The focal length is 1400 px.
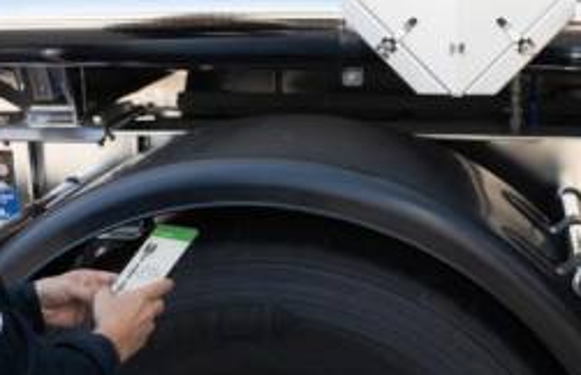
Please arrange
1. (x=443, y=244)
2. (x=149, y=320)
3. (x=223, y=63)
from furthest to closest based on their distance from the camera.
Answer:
(x=223, y=63), (x=443, y=244), (x=149, y=320)

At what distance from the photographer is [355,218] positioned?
7.38 feet

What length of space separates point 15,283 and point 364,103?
85 cm

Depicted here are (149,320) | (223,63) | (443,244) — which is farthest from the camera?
(223,63)

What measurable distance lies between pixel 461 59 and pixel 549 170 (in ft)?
1.18

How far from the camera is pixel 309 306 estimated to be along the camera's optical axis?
7.50 ft

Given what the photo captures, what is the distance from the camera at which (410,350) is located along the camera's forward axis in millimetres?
2269

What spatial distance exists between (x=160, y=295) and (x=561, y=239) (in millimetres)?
829

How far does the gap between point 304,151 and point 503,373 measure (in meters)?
0.49

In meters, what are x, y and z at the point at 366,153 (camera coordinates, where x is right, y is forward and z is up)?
(0.13, 2.36, 0.06)

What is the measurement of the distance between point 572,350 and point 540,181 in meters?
0.48

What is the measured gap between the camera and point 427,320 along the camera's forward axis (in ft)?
7.49

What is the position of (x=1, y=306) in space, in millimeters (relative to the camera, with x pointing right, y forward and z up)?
(-336, 1609, -138)

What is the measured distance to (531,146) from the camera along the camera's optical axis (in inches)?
104

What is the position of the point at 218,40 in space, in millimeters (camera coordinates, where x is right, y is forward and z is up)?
(-131, 2559, 265)

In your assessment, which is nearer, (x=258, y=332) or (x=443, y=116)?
(x=258, y=332)

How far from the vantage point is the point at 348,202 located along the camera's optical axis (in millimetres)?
2247

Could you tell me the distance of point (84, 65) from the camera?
2647mm

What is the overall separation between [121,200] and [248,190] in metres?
0.23

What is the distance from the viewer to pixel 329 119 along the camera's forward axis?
8.43ft

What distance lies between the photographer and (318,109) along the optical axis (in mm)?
2921

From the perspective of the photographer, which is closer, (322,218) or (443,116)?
(322,218)
